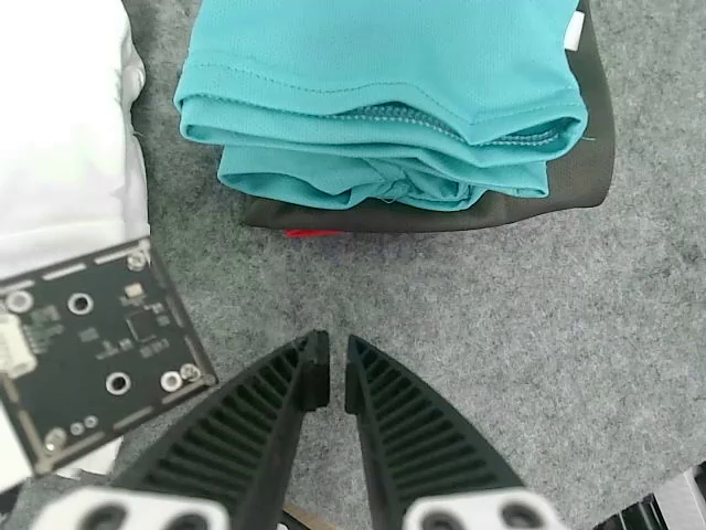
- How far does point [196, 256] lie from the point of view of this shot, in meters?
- 0.219 meters.
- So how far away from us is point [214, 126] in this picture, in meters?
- 0.171 meters.
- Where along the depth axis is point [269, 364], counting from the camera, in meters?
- 0.118 meters.
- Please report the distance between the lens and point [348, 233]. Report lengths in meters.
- 0.234 meters.
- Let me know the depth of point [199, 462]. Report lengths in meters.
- 0.086 meters.
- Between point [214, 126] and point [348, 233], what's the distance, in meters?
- 0.084 meters.
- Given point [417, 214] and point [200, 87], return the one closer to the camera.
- Point [200, 87].
